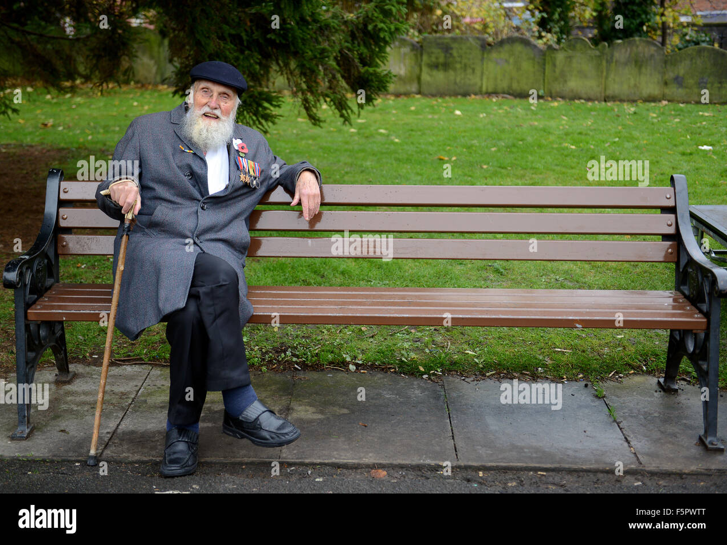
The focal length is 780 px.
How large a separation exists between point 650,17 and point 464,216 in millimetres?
14544

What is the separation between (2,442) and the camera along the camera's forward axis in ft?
11.4

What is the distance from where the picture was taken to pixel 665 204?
3934 millimetres

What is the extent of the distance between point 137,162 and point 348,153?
562 centimetres

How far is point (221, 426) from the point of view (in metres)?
3.66

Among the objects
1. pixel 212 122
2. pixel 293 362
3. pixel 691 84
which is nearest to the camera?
pixel 212 122

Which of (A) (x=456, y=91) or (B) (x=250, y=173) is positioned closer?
(B) (x=250, y=173)

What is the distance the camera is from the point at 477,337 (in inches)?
186

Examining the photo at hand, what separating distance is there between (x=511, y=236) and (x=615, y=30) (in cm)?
1172

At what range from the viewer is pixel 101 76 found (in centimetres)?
692

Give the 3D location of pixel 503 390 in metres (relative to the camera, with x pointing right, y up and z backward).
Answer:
(0.73, -0.61, -4.08)

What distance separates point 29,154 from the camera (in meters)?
9.44

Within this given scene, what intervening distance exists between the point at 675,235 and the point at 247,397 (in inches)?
89.4

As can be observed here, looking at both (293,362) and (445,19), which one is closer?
(293,362)

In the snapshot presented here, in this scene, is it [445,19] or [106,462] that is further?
[445,19]

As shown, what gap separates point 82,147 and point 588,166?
595cm

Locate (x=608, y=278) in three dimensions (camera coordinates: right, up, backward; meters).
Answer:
(1.78, -0.04, -5.68)

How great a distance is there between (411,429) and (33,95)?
11.7 metres

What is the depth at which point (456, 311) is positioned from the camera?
11.7ft

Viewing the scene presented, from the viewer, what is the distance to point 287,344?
15.1 feet

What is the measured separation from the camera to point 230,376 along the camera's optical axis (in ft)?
10.8

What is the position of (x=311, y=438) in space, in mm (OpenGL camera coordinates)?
(-236, -754, -3544)
